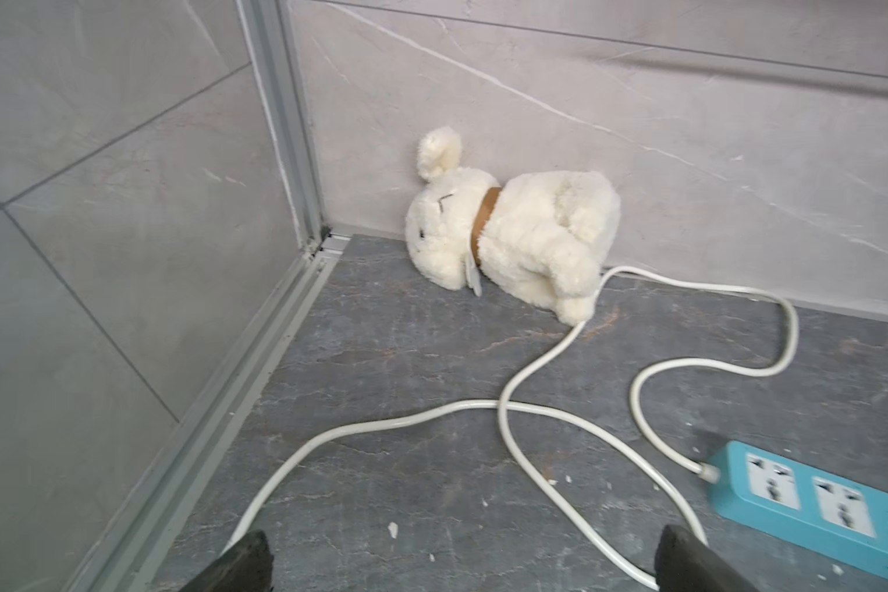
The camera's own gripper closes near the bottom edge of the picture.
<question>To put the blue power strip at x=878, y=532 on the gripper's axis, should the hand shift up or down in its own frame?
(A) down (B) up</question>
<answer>A</answer>
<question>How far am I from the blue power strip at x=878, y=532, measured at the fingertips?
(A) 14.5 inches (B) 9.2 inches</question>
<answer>A</answer>
